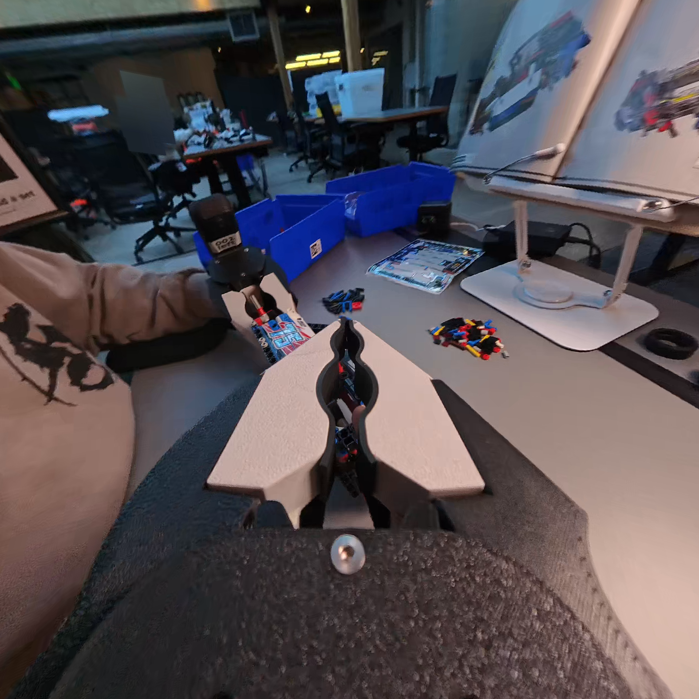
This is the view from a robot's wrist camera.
distance from camera to pixel (461, 85) (cm)? Tell me briefly.
Answer:
The distance from the camera to pixel (461, 85) is 454.0 cm.
Need the farther of pixel (554, 306) and pixel (328, 352) from the camera. Tell me briefly.
Answer:
Of pixel (554, 306) and pixel (328, 352), the one farther from the camera is pixel (554, 306).
Is pixel (432, 68) nearer to the point the photo was taken from than pixel (679, 221)?
Answer:
No.
Which is nearer in depth, pixel (121, 253) or pixel (648, 144)? Tell me briefly.
Answer:
Of pixel (121, 253) and pixel (648, 144), the shallower in depth is pixel (648, 144).
If I drew a straight line from pixel (432, 68) to pixel (648, 144), how long would it be (cm)? Tell me briefly.
Answer:
Measured point to point, pixel (432, 68) and pixel (648, 144) are 654.3 cm apart.
Can you estimate how far pixel (121, 253) is from pixel (461, 85) (cm)? Tell me briefly.
Answer:
The segment joining pixel (461, 85) and pixel (121, 253) has a length of 534.7 cm.
